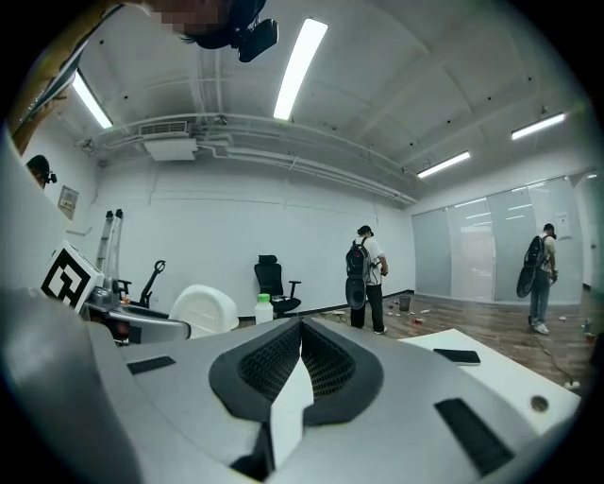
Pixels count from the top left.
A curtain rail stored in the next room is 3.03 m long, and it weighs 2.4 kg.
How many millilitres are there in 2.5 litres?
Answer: There are 2,500 millilitres in 2.5 litres.
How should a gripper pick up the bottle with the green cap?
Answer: Gently around its body, keeping it upright.
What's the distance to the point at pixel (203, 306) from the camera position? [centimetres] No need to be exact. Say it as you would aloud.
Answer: Sixteen centimetres
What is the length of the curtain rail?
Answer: 3.03 m
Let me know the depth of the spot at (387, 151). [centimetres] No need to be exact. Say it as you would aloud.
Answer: Three hundred four centimetres
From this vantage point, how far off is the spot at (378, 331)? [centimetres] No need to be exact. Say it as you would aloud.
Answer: One hundred seventy-five centimetres
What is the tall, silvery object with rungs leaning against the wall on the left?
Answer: A ladder.
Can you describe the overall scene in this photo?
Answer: A wide fisheye view shows a white-walled room with long ceiling lights, exposed pipes and a wood-look floor with bits of litter on it. Two people wearing dark backpacks stand towards the right, and part of another person leans in at the upper left. Grey gripper jaws fill the foreground, with chairs and a ladder further back.
